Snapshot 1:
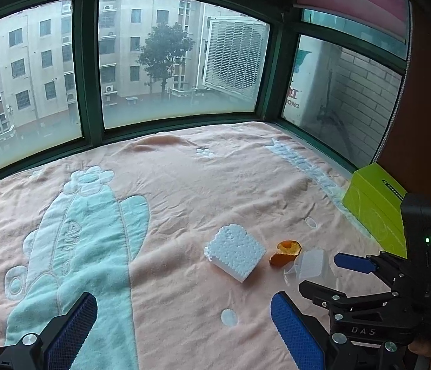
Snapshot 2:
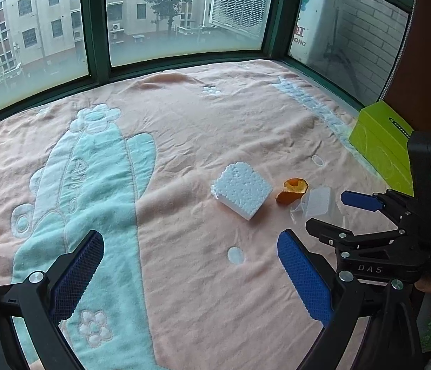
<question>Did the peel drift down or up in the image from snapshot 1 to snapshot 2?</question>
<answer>Up.</answer>
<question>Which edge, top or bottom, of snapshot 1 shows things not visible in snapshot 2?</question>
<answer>Top.</answer>
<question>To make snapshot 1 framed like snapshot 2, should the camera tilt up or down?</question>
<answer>Down.</answer>
